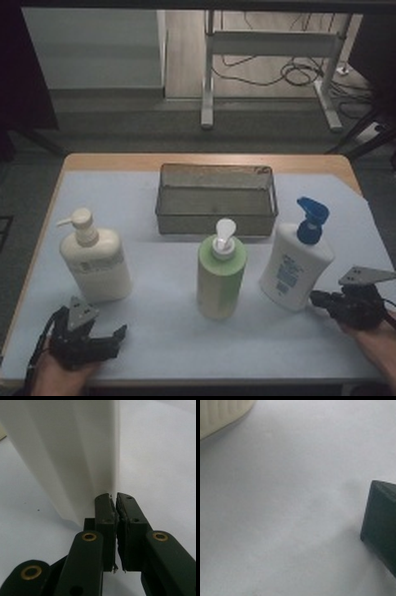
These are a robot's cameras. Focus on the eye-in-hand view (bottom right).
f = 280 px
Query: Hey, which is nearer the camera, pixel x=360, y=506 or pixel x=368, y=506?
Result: pixel x=368, y=506
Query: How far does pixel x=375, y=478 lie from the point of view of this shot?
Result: 0.127 meters
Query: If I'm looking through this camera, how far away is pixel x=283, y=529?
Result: 0.107 meters
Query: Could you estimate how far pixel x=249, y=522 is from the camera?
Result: 0.105 meters
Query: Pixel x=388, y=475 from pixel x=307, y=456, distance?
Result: 0.035 meters
